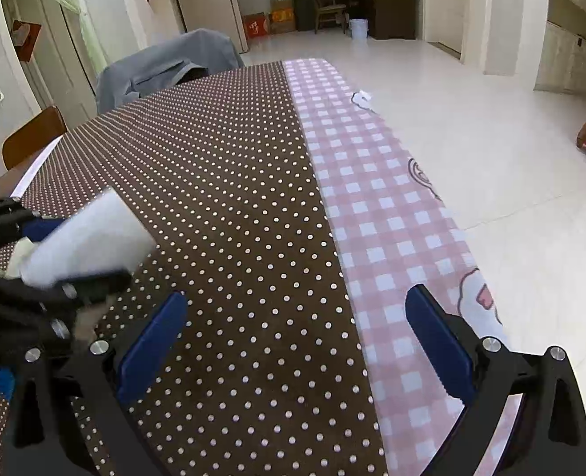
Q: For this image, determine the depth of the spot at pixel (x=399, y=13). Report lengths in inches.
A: Approx. 95.9 in
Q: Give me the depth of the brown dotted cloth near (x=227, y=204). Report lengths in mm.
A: Approx. 243 mm
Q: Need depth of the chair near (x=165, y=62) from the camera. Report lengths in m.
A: Approx. 0.631 m
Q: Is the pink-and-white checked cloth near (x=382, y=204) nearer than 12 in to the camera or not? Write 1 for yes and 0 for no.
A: 1
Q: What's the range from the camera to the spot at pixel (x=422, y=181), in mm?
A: Approx. 231 mm
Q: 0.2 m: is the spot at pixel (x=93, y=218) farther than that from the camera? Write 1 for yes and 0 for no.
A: 0
